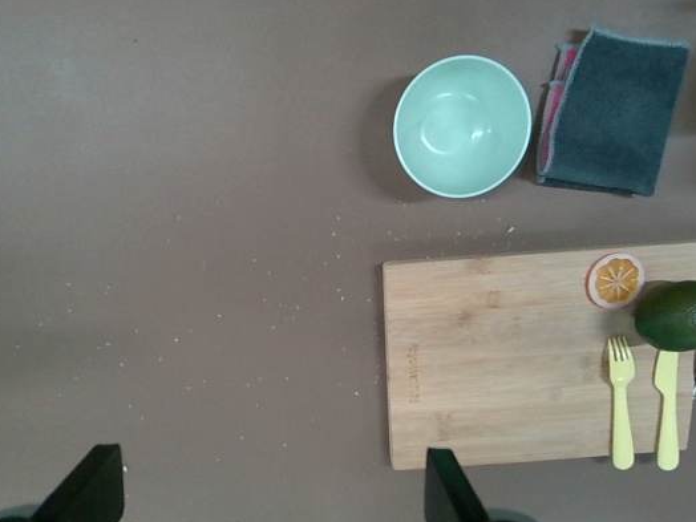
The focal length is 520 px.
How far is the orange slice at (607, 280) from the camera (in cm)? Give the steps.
True size: about 5.7 cm
Opposite edges: (587, 280), (643, 280)
Size in pixels = 643 - 587 = 56 px
Distance = focal length * true size / size in pixels = 520 * 5.7 / 56 = 52.9 cm
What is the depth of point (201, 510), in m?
0.61
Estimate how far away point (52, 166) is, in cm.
50.7
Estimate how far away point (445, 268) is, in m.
0.52
